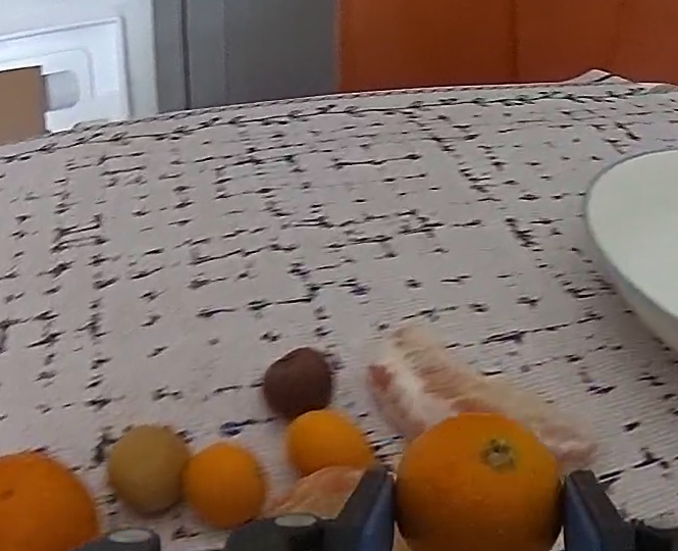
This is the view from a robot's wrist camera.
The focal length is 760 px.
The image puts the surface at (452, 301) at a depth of 31.2 cm.
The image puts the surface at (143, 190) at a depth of 40.1 cm.
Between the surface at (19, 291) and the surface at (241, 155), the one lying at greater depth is the surface at (241, 155).
